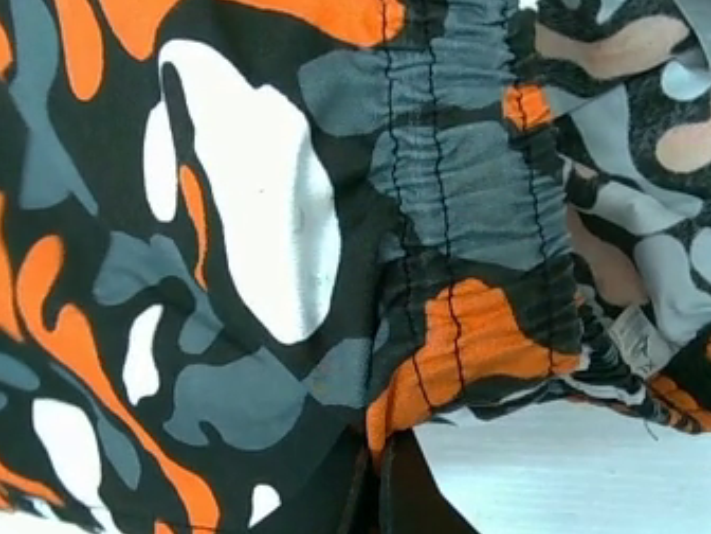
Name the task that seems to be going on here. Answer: handling or folding a garment
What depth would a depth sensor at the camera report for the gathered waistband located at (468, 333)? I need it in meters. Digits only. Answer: 0.132
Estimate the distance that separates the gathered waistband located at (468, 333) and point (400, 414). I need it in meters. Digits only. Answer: 0.017
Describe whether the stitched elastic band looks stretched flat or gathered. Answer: gathered
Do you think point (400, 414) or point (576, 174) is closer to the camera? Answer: point (400, 414)
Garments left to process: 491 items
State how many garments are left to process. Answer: 491 items
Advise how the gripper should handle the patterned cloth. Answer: pinch it gently, avoid snagging the stitching
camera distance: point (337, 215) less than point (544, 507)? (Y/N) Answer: Y
